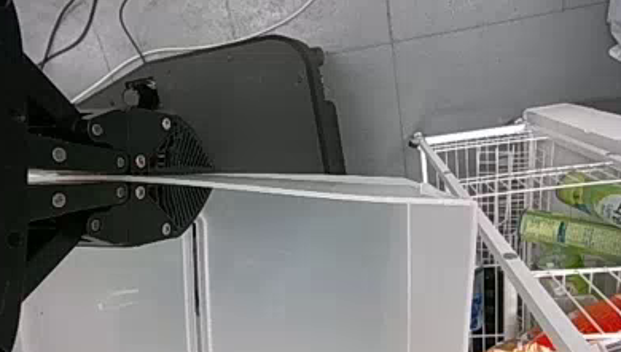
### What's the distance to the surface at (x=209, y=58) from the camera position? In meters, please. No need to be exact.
Roughly 0.66 meters.

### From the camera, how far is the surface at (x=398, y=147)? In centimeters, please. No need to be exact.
Roughly 98 centimeters.

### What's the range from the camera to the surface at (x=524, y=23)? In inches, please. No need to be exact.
Roughly 33 inches.

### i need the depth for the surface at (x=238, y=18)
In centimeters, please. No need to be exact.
Roughly 95 centimeters.

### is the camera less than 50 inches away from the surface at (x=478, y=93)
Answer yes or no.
Yes.

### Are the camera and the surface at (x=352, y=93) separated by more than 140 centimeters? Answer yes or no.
No.

